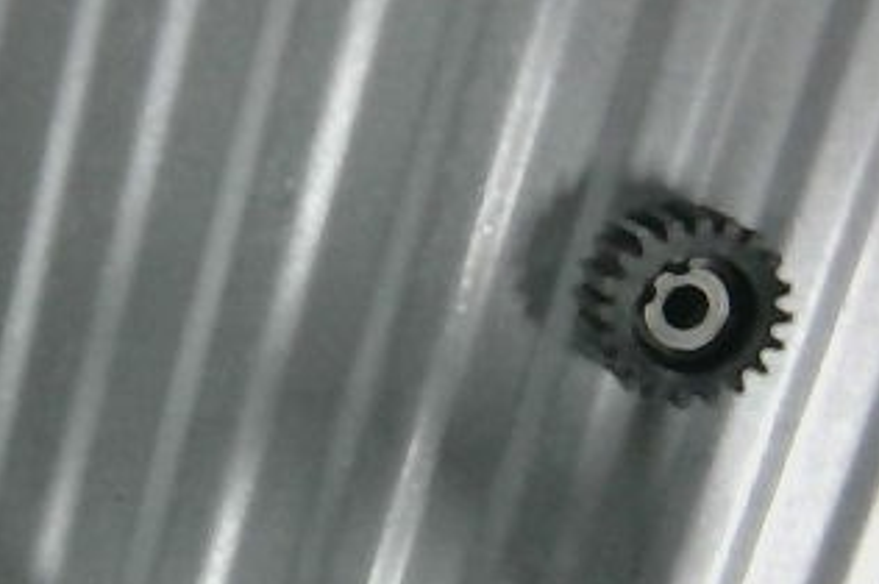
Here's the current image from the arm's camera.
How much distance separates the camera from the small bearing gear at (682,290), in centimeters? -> 14.2 centimeters.
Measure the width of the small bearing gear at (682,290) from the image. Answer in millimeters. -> 20 millimeters.
